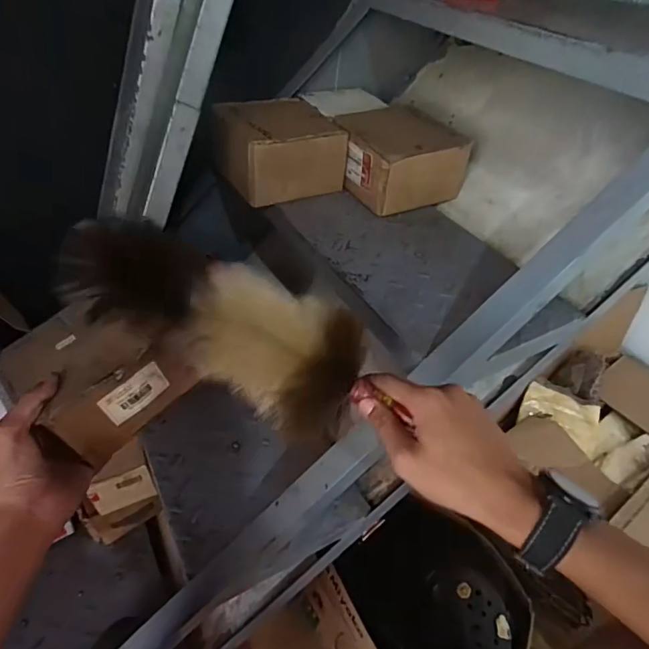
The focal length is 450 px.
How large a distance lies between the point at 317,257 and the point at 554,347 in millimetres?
342

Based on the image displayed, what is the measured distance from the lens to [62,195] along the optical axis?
3.442 ft

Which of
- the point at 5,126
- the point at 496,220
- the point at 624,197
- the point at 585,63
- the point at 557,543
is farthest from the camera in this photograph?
the point at 5,126

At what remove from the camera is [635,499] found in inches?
32.12

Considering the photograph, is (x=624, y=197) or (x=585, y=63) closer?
(x=624, y=197)

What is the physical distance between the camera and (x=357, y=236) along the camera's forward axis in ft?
2.287

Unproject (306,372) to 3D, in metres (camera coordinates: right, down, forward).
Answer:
(-0.014, 0.039, 0.368)

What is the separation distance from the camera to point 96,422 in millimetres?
444

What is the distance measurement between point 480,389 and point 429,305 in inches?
6.49

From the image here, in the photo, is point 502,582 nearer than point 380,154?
No

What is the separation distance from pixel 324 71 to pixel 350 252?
431 millimetres

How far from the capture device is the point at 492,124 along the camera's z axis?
82.5cm

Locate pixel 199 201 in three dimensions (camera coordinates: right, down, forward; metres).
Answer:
(-0.242, -0.237, 0.877)

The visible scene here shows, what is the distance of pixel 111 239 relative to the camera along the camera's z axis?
1.521ft

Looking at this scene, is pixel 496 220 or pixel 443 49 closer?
pixel 496 220

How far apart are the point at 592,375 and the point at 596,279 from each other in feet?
1.511

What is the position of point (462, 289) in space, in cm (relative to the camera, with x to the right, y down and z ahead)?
(18.6, -4.7, 61.0)

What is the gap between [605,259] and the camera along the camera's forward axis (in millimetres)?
640

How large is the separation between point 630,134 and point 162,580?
105.1cm

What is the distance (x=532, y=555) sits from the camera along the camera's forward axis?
0.961ft

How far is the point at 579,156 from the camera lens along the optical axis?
709 mm

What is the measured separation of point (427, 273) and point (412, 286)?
41 mm

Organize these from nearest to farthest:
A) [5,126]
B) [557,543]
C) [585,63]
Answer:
1. [557,543]
2. [585,63]
3. [5,126]
